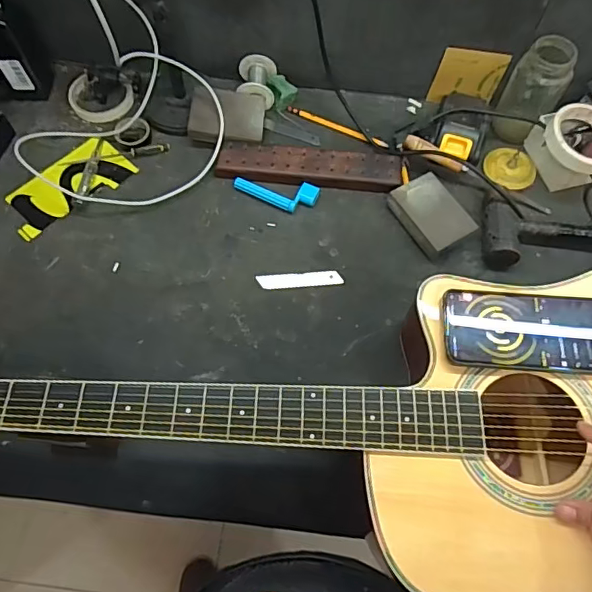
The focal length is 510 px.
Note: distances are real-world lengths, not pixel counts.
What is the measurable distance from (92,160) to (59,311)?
21.6 cm

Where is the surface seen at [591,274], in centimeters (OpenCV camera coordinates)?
(30.3, -2.2, 52.1)

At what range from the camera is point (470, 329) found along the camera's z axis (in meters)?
0.485

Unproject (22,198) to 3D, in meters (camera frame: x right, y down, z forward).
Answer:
(-0.359, -0.129, 0.670)

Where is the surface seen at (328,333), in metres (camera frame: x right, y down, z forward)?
(0.039, 0.044, 0.611)

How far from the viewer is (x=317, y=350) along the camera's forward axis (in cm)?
60.2

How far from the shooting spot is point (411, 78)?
72.8 centimetres

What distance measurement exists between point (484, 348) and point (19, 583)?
1.294 meters

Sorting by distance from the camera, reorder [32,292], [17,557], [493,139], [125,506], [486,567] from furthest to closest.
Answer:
[17,557], [493,139], [32,292], [125,506], [486,567]

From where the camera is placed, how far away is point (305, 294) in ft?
2.066

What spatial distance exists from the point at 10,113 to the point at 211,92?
30.7 cm

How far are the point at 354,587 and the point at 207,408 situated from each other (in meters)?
0.211

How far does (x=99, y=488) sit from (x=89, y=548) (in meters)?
0.902

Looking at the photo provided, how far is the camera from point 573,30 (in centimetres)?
61.6

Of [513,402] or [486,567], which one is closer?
[486,567]

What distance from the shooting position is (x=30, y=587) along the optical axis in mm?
1236

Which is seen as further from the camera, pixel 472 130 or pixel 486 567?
pixel 472 130

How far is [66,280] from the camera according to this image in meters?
0.628

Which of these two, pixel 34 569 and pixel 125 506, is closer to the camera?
pixel 125 506

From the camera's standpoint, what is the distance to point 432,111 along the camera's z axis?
2.447 ft

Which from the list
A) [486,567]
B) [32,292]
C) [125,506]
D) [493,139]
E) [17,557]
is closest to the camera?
[486,567]

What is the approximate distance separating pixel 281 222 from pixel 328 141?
148 millimetres

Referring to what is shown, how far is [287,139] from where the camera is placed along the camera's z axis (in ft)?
2.348
